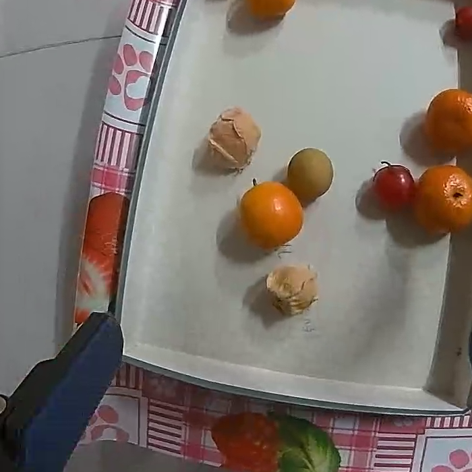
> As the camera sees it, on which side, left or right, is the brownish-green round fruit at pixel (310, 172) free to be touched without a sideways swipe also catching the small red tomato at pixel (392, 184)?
left
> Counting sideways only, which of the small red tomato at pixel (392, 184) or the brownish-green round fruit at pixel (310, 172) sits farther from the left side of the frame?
the small red tomato
